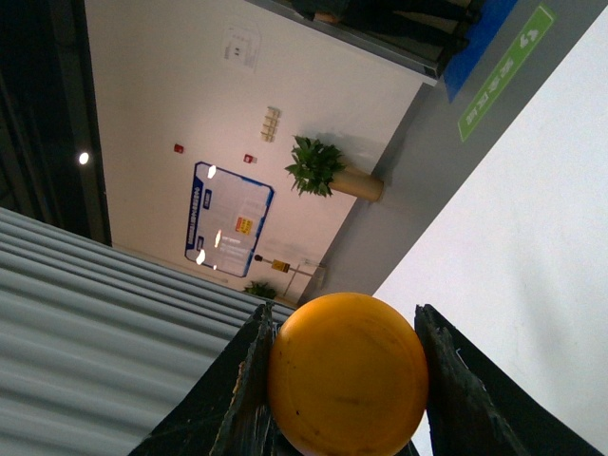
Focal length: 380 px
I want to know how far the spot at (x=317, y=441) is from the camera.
8 centimetres
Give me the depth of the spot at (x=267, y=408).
9 centimetres
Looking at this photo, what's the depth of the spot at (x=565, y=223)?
35 centimetres
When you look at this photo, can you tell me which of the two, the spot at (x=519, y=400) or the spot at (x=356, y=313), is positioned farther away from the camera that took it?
The spot at (x=356, y=313)
